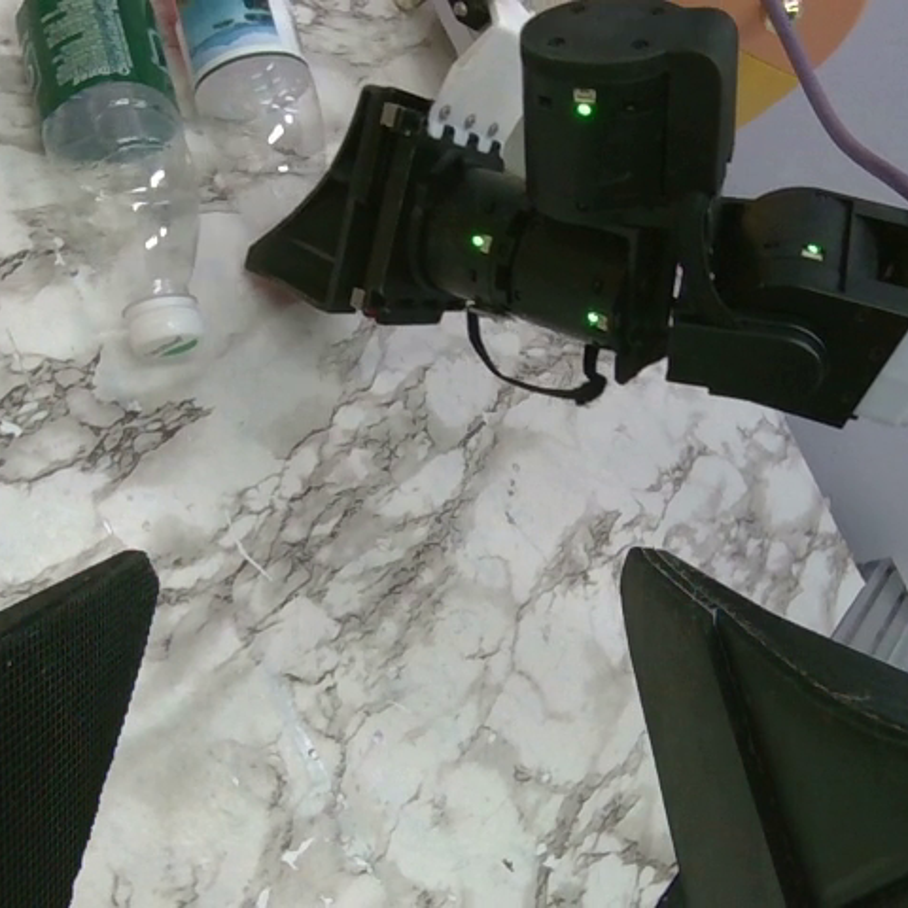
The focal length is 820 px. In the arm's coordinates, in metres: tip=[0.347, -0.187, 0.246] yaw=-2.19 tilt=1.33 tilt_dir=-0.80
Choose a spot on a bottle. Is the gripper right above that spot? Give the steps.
Bottle: at (91, 38)
Spot straight below the gripper: (47, 695)
Error right in the picture ≈ -0.042 m (measured in the arm's xy plane; from this camera angle, the point appears right of the landing spot)
Error up in the picture ≈ 0.266 m
Picture right, in the arm's axes = (cos(yaw), sin(yaw)) = (cos(-2.19), sin(-2.19)) = (-0.580, -0.814)
Picture up, in the arm's axes = (-sin(yaw), cos(yaw)) = (0.814, -0.580)
Move = error right × picture right + error up × picture up = -0.042 × (-0.580, -0.814) + 0.266 × (0.814, -0.580) = (0.241, -0.120) m
New position = tip + move = (0.347, -0.187) + (0.241, -0.120) = (0.588, -0.307) m
Length of the move = √(0.241² + (-0.120)²) = 0.269 m
Lined up (within 0.02 m)? 0.269 ≥ 0.02, so no
